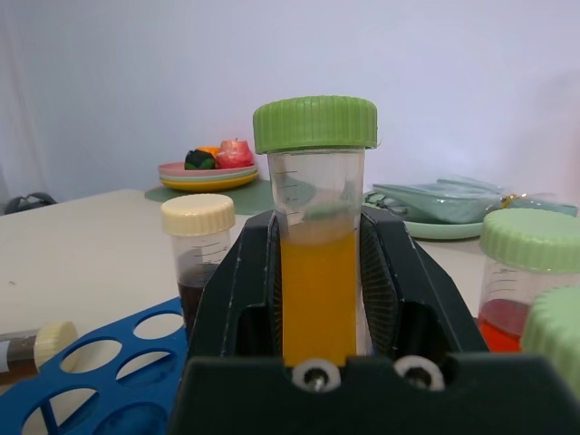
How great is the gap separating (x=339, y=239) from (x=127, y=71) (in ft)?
3.17

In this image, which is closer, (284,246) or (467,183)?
(284,246)

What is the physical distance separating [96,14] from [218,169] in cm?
58.9

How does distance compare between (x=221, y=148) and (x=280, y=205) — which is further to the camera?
(x=221, y=148)

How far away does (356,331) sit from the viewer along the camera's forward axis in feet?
0.35

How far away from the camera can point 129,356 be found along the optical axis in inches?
6.29

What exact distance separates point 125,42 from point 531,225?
38.30 inches

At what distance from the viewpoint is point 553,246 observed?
0.377ft

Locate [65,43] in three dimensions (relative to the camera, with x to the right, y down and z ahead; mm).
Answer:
(-610, -480, 982)

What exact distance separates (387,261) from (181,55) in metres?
0.84

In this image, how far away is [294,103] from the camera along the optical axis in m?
0.08

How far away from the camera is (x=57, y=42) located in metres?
1.00

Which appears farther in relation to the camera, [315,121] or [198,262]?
[198,262]

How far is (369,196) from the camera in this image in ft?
1.74

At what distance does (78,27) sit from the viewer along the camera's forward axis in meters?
0.93

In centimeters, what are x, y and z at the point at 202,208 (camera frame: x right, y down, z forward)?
(-3.4, -0.3, 14.6)

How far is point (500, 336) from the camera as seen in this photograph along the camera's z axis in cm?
14.0
